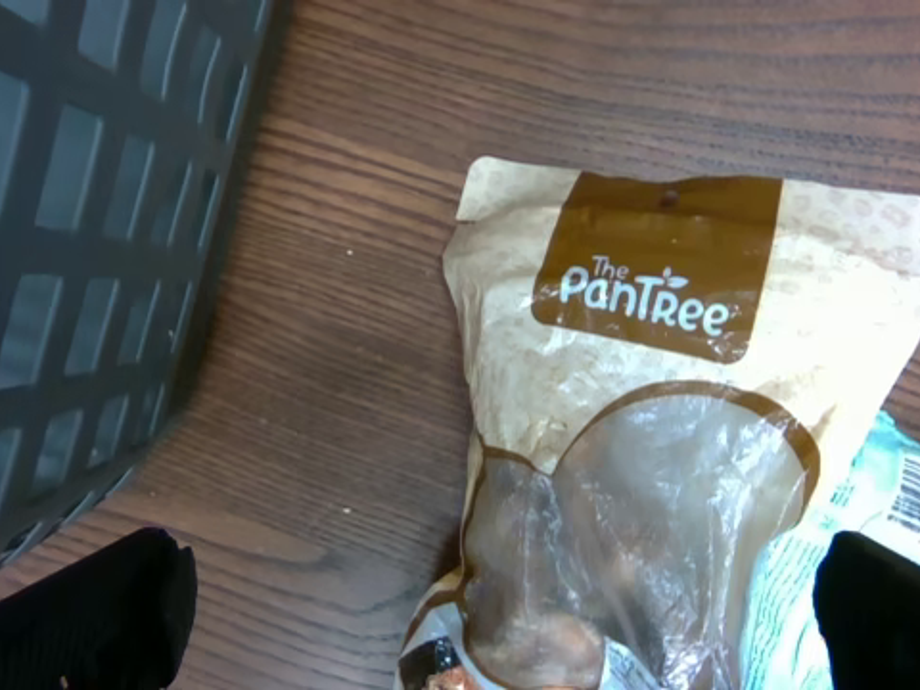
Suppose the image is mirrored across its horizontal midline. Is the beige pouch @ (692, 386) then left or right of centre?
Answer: right
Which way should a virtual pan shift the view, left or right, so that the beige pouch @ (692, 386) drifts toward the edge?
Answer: left
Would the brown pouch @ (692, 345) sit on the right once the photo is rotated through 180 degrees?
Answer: no
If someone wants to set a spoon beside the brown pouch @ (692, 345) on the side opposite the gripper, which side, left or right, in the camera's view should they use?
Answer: right
